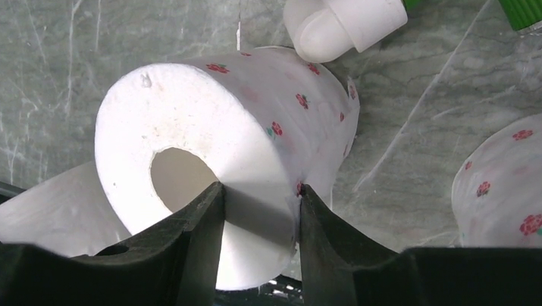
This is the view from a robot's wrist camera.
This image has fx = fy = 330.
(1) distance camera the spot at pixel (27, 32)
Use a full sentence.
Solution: From where the picture was taken, the spot at pixel (27, 32) is about 31.5cm away.
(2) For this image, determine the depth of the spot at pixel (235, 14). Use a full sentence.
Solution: Measured from the camera, the spot at pixel (235, 14) is 23.2cm away.
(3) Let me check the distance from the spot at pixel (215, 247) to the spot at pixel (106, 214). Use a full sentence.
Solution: The 3D distance between the spot at pixel (215, 247) and the spot at pixel (106, 214) comes to 22.1cm.
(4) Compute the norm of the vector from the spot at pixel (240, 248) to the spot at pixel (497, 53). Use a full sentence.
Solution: In the real scene, the spot at pixel (240, 248) and the spot at pixel (497, 53) are separated by 17.7cm, point to point.
